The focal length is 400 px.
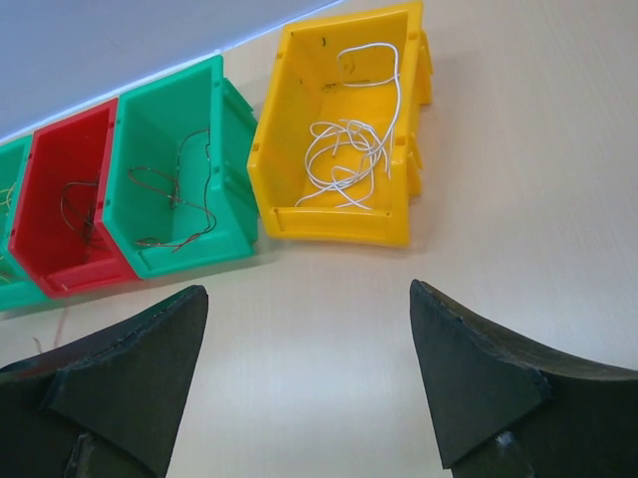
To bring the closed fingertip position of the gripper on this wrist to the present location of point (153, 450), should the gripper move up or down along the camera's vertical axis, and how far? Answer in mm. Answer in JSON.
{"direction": "down", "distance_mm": 35}

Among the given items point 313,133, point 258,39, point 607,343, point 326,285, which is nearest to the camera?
point 607,343

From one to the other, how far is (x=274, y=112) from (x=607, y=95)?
0.257 metres

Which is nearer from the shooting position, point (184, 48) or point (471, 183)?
point (471, 183)

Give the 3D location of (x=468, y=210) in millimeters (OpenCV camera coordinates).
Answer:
(115, -24, 307)

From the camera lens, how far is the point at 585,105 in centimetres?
30.2

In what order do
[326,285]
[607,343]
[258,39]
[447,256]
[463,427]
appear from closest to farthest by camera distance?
[463,427] < [607,343] < [447,256] < [326,285] < [258,39]

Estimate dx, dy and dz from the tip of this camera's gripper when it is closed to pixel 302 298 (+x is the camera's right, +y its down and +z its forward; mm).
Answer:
(-10, 29, 184)

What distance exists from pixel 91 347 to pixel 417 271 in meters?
0.252

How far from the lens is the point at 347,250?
0.333 metres

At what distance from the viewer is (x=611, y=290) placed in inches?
10.07

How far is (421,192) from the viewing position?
323 millimetres

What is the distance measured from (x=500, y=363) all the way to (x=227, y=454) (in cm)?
29.8

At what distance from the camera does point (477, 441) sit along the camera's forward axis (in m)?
0.086

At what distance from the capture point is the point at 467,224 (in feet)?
0.997

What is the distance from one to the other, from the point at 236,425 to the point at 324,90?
0.314 metres

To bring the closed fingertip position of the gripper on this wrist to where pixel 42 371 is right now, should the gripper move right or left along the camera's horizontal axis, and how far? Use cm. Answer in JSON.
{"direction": "left", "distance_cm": 4.4}

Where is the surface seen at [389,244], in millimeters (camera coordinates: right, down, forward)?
(51, 2, 296)

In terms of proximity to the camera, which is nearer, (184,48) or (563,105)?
(563,105)

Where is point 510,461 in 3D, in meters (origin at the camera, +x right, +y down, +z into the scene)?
(0.035, 0.041, 0.072)

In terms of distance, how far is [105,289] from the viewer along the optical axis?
417 millimetres

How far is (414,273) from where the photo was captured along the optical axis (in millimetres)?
306

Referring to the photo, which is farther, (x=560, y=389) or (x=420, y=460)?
(x=420, y=460)

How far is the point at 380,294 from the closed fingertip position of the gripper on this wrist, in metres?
0.171

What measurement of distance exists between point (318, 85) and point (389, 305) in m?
0.219

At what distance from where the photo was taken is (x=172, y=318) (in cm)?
11.5

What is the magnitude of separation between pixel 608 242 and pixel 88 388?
1.013ft
